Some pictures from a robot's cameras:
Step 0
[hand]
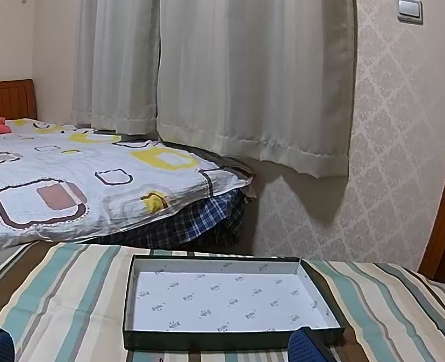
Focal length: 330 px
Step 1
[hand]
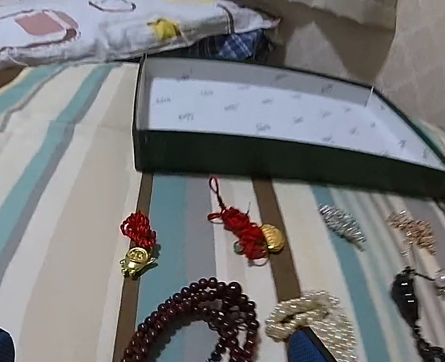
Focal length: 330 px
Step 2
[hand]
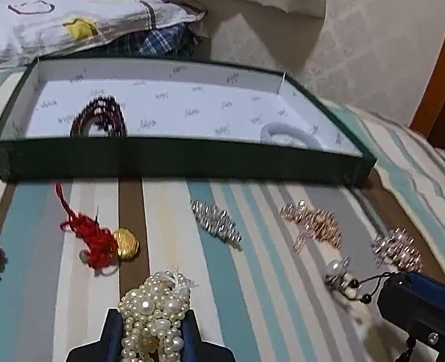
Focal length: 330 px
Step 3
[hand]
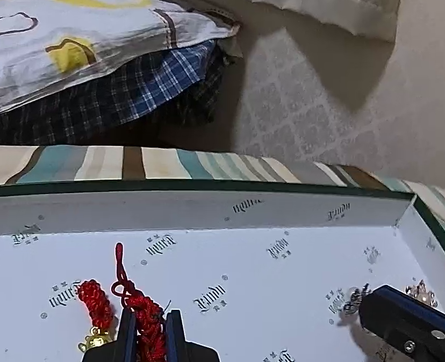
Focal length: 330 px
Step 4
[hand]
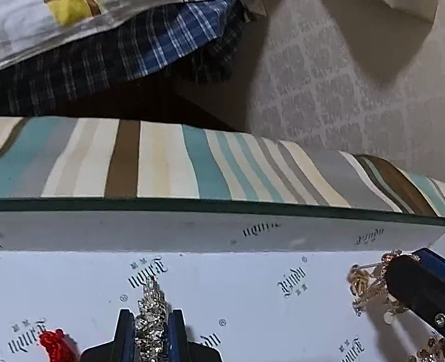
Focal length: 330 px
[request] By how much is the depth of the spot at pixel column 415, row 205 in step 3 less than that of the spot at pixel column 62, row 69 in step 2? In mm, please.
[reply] 114 mm
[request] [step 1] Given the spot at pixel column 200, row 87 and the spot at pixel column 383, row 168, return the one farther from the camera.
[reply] the spot at pixel column 200, row 87
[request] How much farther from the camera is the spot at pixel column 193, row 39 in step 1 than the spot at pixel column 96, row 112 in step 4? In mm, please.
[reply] 151 mm
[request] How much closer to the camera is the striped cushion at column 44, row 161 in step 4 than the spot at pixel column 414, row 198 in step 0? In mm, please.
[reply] 755 mm
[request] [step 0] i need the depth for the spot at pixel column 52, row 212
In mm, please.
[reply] approx. 756 mm
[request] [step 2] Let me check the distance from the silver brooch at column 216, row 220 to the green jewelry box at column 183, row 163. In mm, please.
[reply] approx. 53 mm
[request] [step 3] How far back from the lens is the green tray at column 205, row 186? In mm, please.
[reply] approx. 179 mm
